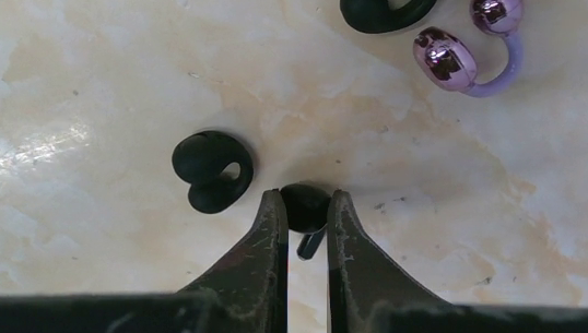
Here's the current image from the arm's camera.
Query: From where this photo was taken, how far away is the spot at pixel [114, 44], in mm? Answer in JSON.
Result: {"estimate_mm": 135}
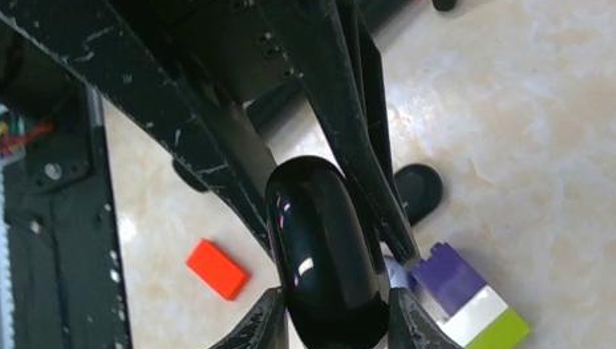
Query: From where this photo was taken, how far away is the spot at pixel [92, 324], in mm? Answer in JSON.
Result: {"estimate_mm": 498}
